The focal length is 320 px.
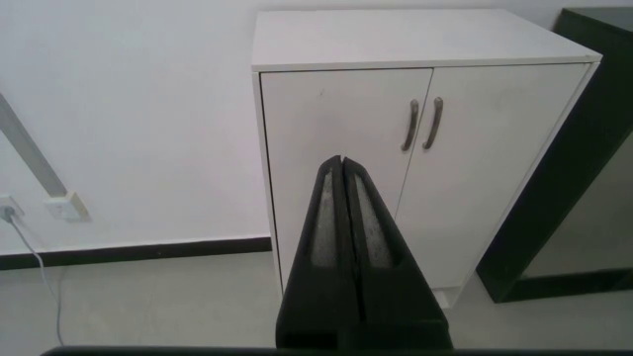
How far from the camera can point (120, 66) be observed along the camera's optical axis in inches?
28.31

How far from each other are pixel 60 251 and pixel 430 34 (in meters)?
1.280

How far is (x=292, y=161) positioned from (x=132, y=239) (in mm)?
822

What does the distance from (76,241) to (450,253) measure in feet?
3.823

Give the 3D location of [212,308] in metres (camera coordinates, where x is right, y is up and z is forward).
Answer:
(-0.333, -0.405, 1.044)

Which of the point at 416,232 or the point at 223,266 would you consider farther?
the point at 223,266

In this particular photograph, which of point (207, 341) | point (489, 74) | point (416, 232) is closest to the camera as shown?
point (489, 74)

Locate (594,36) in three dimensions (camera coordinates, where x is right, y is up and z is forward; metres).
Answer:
(0.583, 0.305, 0.675)

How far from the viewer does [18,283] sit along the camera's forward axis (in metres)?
1.085

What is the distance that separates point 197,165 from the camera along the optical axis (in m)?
0.916

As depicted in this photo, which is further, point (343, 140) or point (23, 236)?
point (23, 236)

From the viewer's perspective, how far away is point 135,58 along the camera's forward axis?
713 mm

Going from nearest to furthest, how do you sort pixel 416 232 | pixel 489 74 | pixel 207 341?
pixel 489 74 < pixel 416 232 < pixel 207 341

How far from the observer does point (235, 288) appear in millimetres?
1088

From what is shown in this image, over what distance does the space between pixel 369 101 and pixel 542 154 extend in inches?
15.29

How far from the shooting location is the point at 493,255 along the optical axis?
1.039m

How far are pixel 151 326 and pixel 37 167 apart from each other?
55.7cm

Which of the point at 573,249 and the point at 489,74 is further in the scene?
the point at 573,249

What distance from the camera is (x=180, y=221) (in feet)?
3.467

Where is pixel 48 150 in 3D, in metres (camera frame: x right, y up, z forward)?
(-0.692, 0.082, 0.839)

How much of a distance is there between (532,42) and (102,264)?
4.479 feet

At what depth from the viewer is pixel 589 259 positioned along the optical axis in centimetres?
96.0

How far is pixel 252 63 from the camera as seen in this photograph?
1.437 feet
